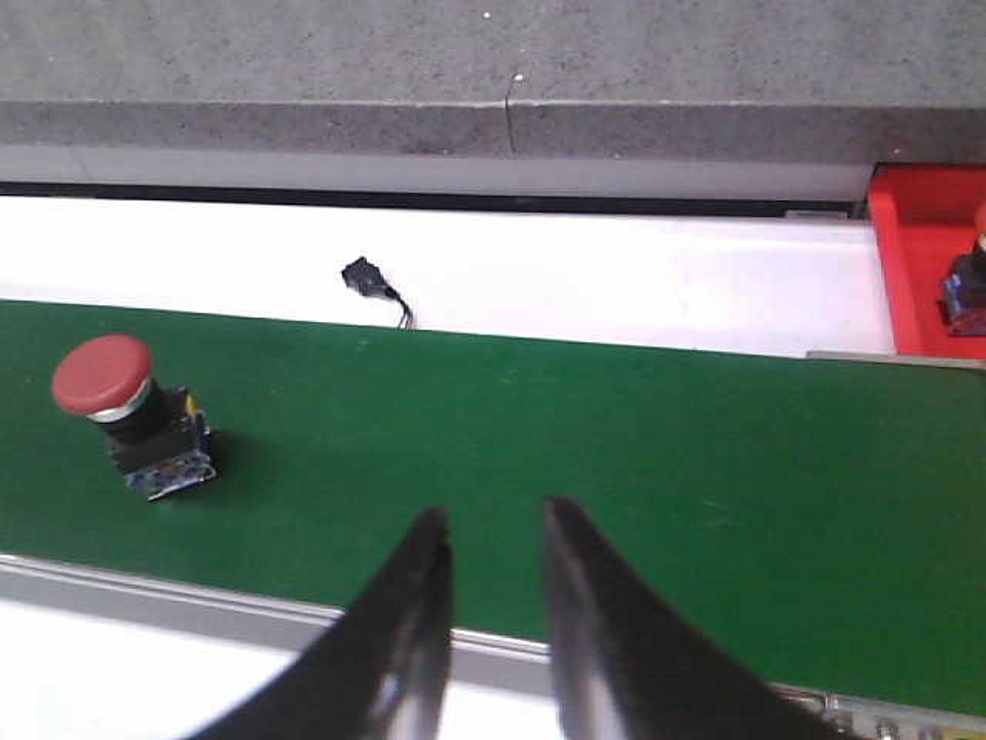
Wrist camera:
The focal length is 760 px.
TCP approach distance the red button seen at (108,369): 17.5cm
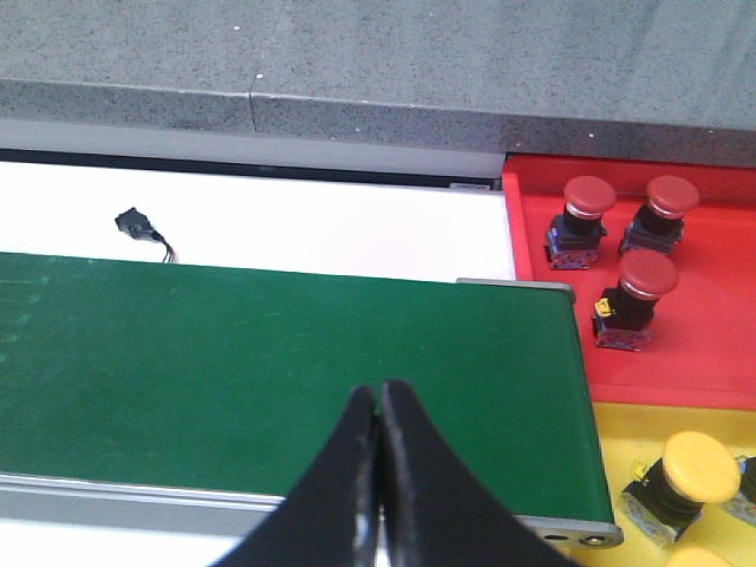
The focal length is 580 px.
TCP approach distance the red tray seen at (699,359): 28.8cm
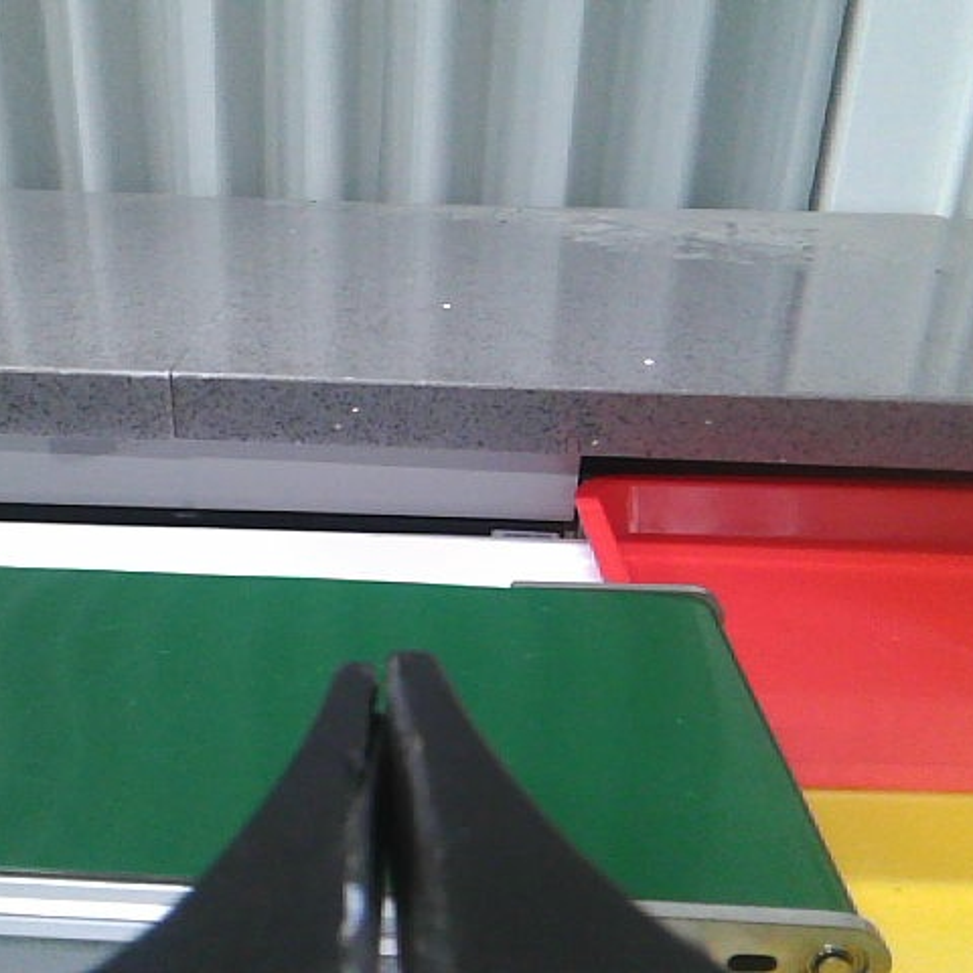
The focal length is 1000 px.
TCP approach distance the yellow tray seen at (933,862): 17.2cm
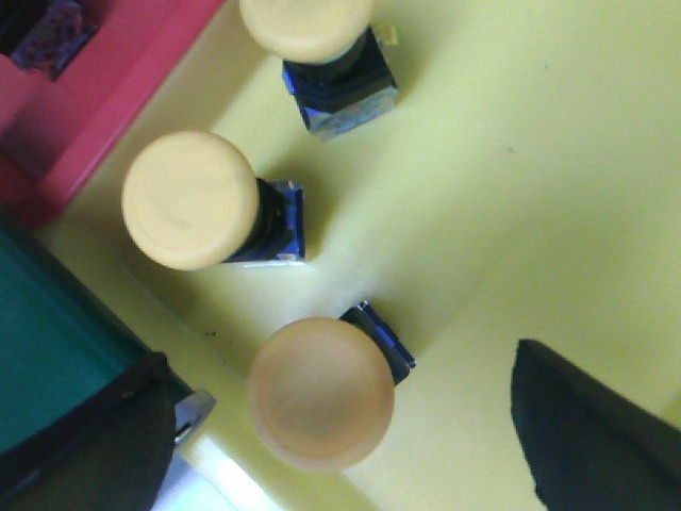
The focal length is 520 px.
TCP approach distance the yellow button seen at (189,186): 4.0cm
